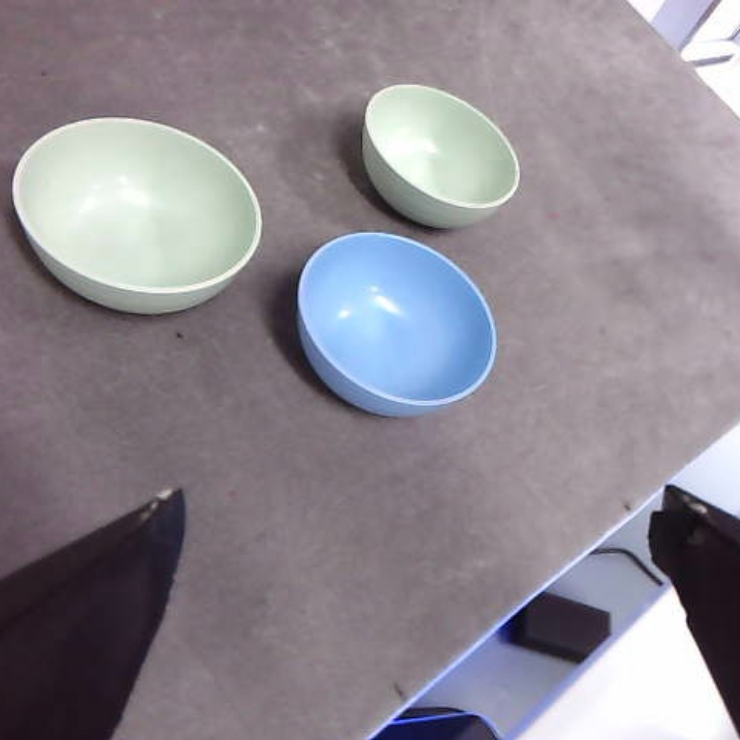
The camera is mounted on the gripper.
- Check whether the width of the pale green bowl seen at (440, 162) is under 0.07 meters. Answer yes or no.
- No.
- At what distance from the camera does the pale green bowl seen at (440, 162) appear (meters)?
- Looks like 0.636 meters.
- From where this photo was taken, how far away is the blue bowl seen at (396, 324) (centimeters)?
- Estimated at 51.3 centimeters.
